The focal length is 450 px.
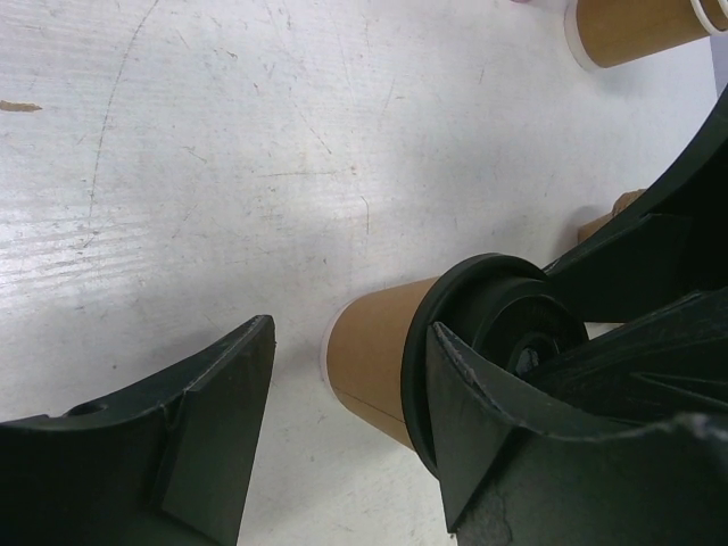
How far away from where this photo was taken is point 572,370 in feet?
0.470

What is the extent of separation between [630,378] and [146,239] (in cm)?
18.5

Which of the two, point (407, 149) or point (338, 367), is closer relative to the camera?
point (338, 367)

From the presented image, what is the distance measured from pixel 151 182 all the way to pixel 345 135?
10.3 cm

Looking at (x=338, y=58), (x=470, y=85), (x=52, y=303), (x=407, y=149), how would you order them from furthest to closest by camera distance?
(x=470, y=85) → (x=407, y=149) → (x=338, y=58) → (x=52, y=303)

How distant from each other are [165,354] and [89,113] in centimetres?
10.1

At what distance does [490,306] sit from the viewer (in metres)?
0.142

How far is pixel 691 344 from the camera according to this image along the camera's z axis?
0.123m

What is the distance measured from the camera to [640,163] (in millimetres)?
430

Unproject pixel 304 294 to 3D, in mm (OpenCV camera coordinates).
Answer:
(-29, 8, 224)

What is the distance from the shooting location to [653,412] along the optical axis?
129mm

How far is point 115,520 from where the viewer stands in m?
0.062

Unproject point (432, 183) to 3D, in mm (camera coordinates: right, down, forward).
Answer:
(44, -58, 276)

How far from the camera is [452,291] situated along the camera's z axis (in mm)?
150

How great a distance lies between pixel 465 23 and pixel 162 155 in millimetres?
226

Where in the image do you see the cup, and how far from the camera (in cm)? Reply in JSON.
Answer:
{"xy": [377, 353], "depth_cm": 16.7}

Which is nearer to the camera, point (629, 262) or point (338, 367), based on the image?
point (629, 262)

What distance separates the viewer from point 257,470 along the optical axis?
0.206 metres
